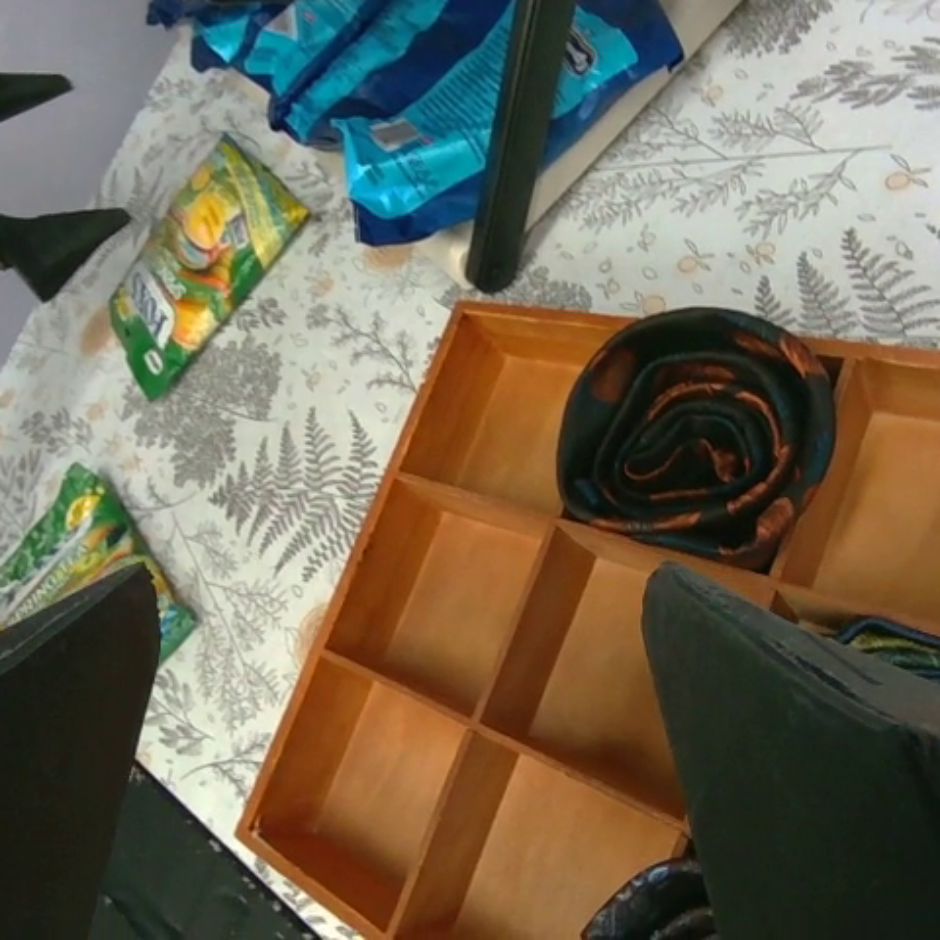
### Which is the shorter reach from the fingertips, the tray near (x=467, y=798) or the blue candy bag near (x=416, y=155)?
The tray.

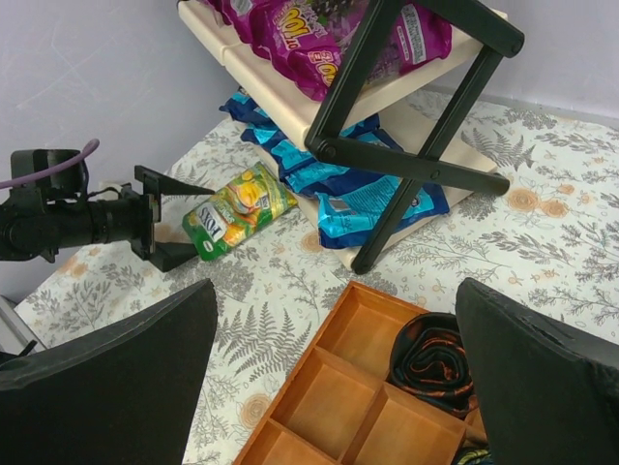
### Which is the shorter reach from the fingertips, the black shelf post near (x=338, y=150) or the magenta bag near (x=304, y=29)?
The black shelf post.

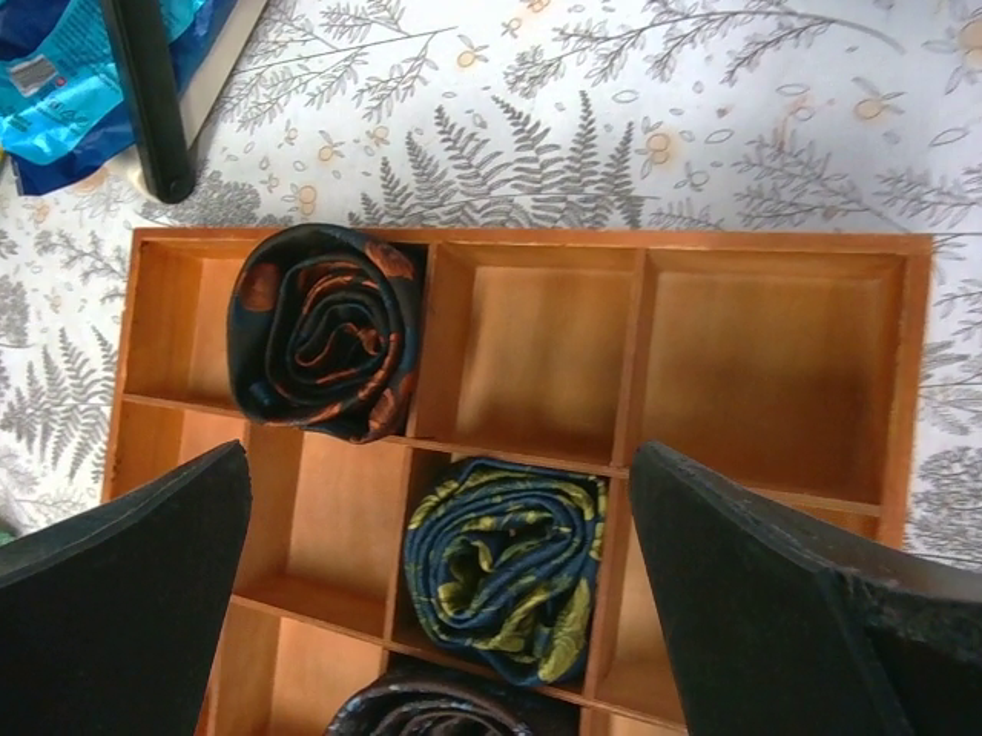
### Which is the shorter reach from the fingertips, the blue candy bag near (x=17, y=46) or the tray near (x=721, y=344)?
The tray.

